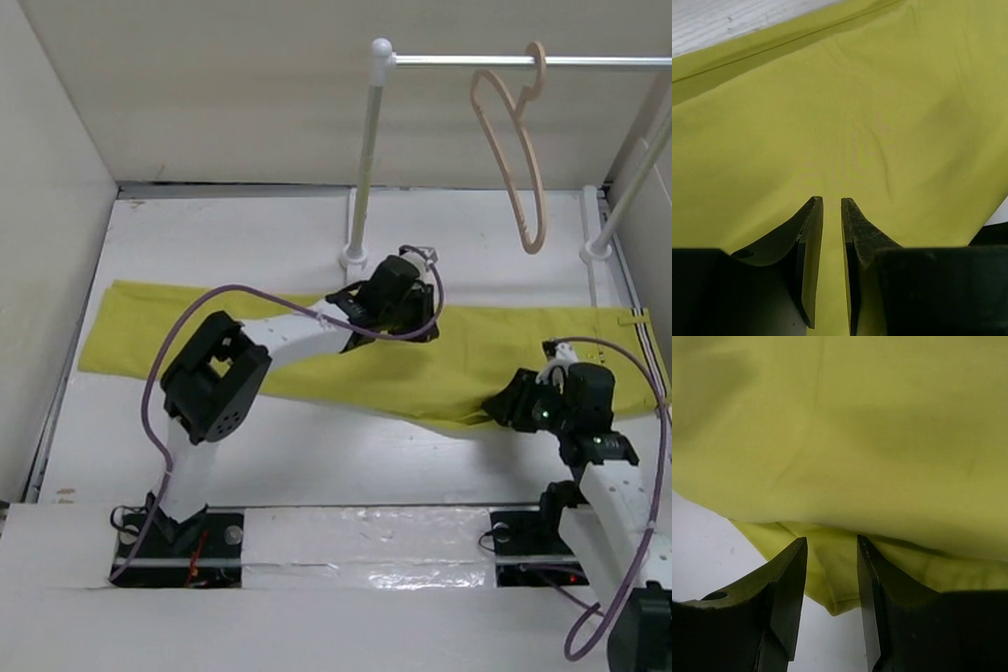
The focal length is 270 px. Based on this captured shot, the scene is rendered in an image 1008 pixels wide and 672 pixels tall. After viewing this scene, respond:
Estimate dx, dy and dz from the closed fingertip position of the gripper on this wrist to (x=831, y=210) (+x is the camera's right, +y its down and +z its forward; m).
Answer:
(-0.001, 0.013, 0.053)

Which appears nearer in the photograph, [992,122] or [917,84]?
[917,84]

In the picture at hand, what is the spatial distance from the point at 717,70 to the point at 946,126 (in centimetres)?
19.9

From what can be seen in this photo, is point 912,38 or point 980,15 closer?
point 912,38

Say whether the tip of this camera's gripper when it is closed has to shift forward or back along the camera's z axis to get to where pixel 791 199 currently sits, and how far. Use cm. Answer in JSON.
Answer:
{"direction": "forward", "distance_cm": 3.8}

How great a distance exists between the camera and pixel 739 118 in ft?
0.574

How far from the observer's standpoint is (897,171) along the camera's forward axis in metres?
0.237

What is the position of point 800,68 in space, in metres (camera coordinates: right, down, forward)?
(-0.028, -0.070, 0.192)

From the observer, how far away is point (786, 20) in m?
0.191

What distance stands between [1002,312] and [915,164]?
0.729 ft

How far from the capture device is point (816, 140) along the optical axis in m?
0.200

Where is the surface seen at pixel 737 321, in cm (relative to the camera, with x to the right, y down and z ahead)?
(-1.6, 2.4, 4.2)

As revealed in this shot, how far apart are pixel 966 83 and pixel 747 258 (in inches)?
10.40

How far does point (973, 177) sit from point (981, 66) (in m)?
0.111

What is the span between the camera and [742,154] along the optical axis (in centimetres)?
17.4

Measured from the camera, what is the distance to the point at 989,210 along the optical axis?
265 mm

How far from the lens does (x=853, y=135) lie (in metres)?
0.215

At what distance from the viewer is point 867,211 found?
221mm

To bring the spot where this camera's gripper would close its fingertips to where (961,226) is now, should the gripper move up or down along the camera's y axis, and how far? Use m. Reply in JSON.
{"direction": "down", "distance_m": 0.037}

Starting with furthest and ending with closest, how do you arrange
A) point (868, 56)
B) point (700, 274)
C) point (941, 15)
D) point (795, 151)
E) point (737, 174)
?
point (941, 15) → point (868, 56) → point (795, 151) → point (737, 174) → point (700, 274)

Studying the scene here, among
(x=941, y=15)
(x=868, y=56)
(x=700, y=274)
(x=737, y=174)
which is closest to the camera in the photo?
(x=700, y=274)

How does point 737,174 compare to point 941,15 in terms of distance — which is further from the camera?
point 941,15

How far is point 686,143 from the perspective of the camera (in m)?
0.161

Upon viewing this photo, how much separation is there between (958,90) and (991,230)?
0.440ft

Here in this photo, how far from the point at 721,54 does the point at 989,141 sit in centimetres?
26.4

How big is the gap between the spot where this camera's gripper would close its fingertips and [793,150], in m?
0.058

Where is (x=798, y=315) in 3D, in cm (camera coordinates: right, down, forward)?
(-1.2, 4.1, 7.5)
